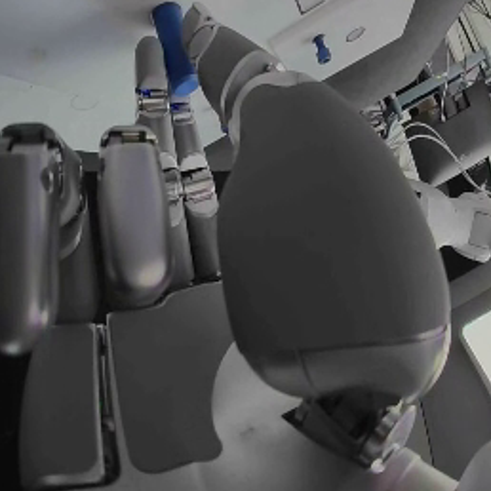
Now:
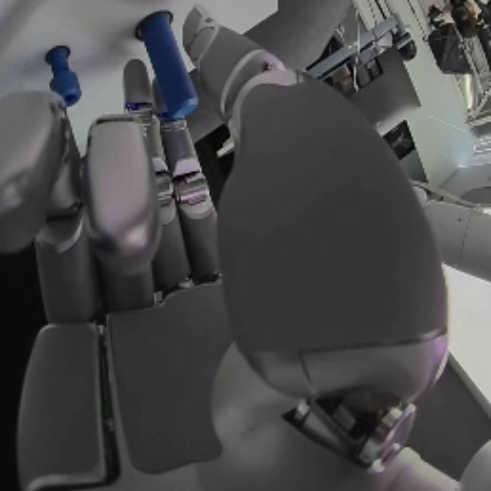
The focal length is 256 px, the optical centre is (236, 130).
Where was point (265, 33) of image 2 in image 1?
[388, 50]
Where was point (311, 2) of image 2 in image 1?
[419, 32]
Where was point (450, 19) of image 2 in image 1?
out of view
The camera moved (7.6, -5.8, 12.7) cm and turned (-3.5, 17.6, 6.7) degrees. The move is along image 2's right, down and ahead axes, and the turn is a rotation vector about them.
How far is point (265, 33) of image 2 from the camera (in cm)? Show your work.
Same point in image 1: (388, 50)
Lens distortion: too large to triangulate
Estimated depth ≈ 27.4 cm
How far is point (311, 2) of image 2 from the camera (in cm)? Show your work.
Same point in image 1: (419, 32)
Lens distortion: too large to triangulate
Estimated depth ≈ 26.3 cm
